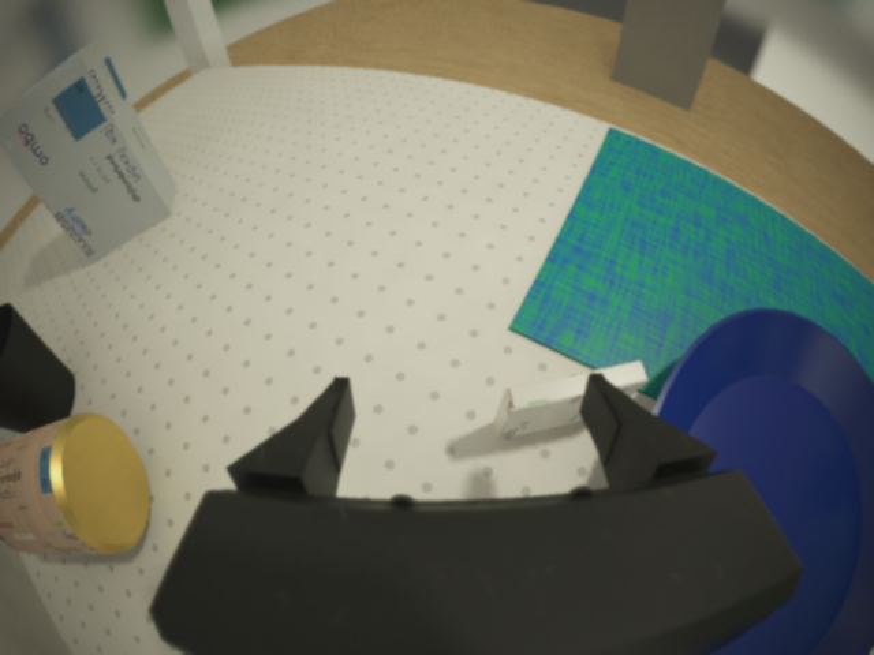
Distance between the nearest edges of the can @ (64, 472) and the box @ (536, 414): 20 centimeters
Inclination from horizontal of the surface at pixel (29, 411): 80°
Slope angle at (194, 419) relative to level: 0°
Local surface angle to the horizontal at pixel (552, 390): 0°
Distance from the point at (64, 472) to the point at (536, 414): 21 centimeters
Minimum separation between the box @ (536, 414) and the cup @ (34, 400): 29 centimeters
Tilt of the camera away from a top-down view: 31°
